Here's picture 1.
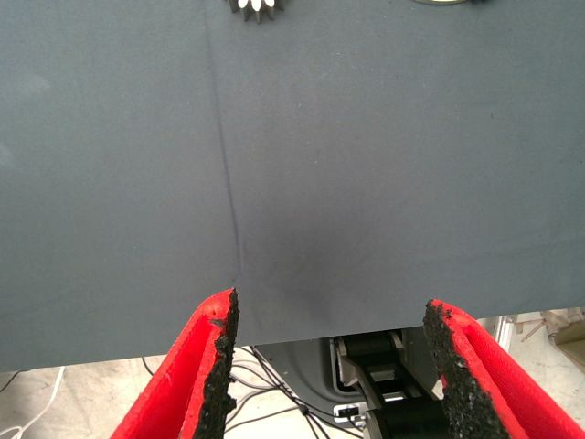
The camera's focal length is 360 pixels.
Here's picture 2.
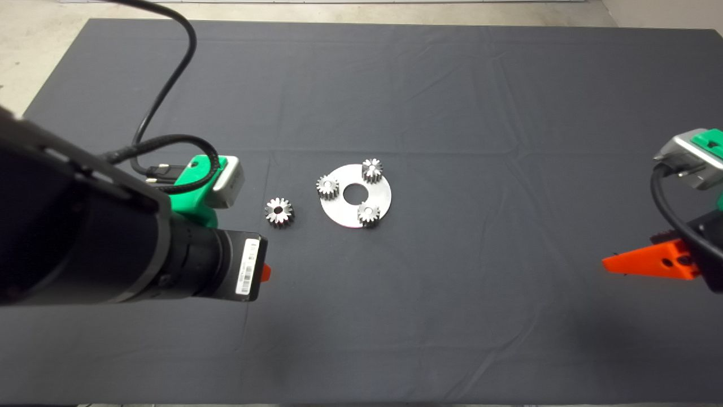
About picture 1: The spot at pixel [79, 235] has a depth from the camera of 30.1 cm.
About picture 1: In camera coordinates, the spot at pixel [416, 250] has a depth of 32.0 cm.
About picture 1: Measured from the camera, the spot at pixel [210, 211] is 30.1 cm away.
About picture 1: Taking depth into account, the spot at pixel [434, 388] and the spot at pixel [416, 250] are 62.0 cm apart.
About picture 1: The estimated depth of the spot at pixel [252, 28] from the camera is 26.4 cm.
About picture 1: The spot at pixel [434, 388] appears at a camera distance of 79.5 cm.
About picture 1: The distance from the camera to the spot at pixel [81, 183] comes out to 29.0 cm.
